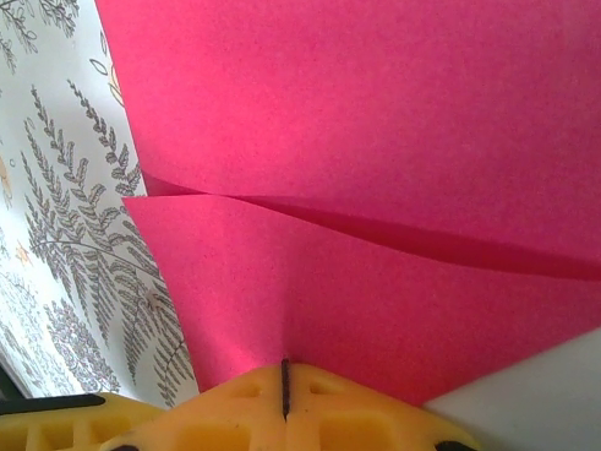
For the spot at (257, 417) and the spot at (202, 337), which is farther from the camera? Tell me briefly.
I'd go with the spot at (202, 337).
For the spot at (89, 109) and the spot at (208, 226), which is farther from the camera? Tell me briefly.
I'd go with the spot at (89, 109).
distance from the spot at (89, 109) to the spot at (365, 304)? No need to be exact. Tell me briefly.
9 centimeters
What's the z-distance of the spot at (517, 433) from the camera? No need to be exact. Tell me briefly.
I'd say 6 centimeters.
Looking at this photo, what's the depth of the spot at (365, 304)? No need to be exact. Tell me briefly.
About 7 centimeters.
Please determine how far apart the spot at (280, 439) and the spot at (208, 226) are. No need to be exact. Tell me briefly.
It comes to 4 centimeters.
